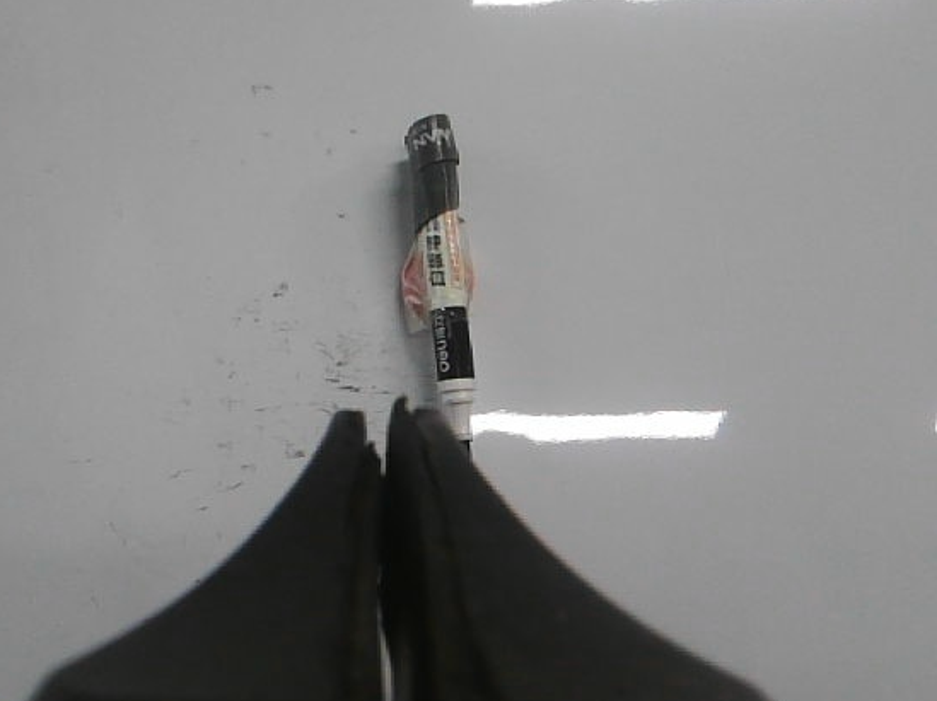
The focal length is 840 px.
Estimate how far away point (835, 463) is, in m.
0.336
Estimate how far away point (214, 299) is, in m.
0.349
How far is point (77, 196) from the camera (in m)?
0.357
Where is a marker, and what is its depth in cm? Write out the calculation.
Position in the image: (437, 275)
Edges: (438, 115), (438, 396)
Size in the image = 396 - 115 = 281 px
Actual size ≈ 11.1 cm
Distance = focal length * actual size / size in the image = 840 * 11.1 / 281 = 33.2 cm
